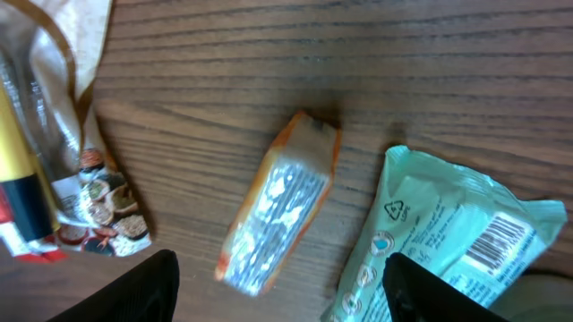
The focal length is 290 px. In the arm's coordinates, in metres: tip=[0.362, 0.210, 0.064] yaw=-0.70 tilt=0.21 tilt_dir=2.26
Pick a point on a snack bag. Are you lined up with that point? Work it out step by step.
Snack bag: pixel (287, 193)
Spot straight below the gripper: (294, 231)
Error right in the picture ≈ -0.002 m
Error up in the picture ≈ 0.017 m
Picture right, in the arm's axes = (cos(yaw), sin(yaw)) = (cos(-0.70), sin(-0.70)) = (0.765, -0.644)
Picture up, in the arm's axes = (-sin(yaw), cos(yaw)) = (0.644, 0.765)
Move = error right × picture right + error up × picture up = -0.002 × (0.765, -0.644) + 0.017 × (0.644, 0.765) = (0.009, 0.014) m
New position = tip + move = (0.362, 0.210) + (0.009, 0.014) = (0.371, 0.224) m
Distance to move = √(0.009² + 0.014²) = 0.017 m
Lined up (within 0.02 m)? 0.017 < 0.02, so yes
